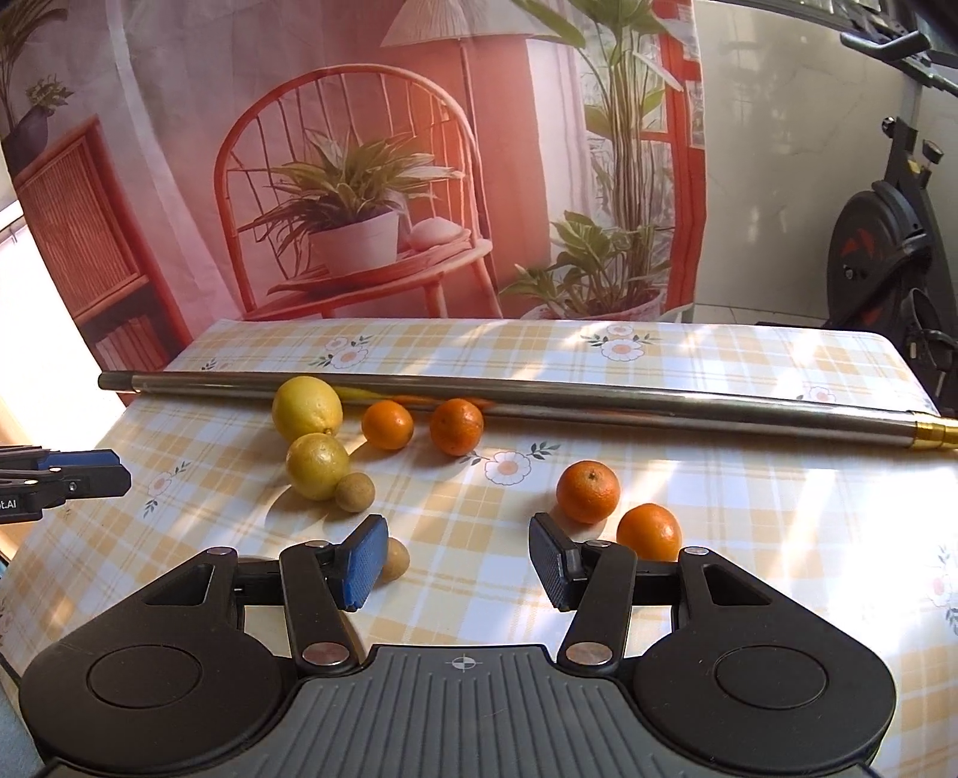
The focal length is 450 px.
the yellow-green round fruit @ 354,495_width (meters) = 0.027
camera range to the large yellow fruit @ 307,406 (meters) = 0.321
camera depth of the yellow-green round fruit @ 354,495 (meters) = 0.283
camera depth of the long metal pipe (meters) = 0.291
